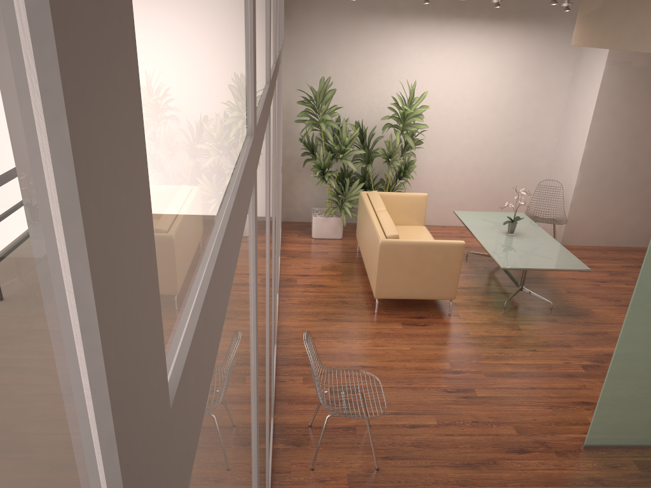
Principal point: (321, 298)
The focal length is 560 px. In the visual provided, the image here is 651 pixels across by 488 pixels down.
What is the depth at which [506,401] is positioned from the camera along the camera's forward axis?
4.57 m

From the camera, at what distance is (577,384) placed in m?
4.82

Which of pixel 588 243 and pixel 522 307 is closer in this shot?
pixel 522 307

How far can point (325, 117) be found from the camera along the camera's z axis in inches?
271

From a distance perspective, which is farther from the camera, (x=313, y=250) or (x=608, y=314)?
(x=313, y=250)

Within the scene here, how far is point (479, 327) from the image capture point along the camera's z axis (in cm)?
567

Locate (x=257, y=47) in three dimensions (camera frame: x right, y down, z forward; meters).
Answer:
(-0.16, -0.62, 1.38)

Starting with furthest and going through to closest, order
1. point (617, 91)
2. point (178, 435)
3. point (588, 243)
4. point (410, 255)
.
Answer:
point (588, 243) > point (617, 91) > point (410, 255) > point (178, 435)

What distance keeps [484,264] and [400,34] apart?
3.18m

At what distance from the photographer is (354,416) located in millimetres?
3700

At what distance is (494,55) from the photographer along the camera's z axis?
293 inches

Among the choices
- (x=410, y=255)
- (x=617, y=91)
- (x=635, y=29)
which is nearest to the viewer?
(x=635, y=29)

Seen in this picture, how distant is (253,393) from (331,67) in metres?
6.81

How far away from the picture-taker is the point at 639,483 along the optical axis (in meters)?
3.79

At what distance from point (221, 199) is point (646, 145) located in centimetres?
824

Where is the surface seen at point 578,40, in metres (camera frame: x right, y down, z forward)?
(1.95, -1.95, 4.25)

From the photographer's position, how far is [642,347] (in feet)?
12.2

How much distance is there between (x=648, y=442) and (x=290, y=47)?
604cm

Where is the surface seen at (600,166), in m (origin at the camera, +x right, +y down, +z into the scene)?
(3.71, -1.76, 7.47)

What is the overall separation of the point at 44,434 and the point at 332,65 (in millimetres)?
7873

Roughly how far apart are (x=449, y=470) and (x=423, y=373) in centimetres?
117

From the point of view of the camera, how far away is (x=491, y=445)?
4073mm
